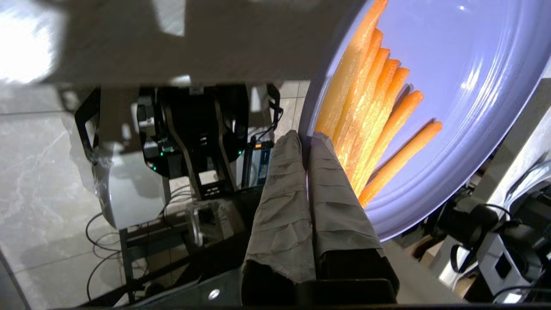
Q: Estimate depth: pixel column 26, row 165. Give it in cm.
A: 90.8 cm
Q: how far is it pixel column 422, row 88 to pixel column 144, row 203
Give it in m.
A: 0.904 m
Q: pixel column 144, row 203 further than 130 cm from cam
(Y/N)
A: N
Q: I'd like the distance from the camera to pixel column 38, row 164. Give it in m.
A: 0.925 m
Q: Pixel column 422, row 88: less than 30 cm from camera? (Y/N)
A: Y
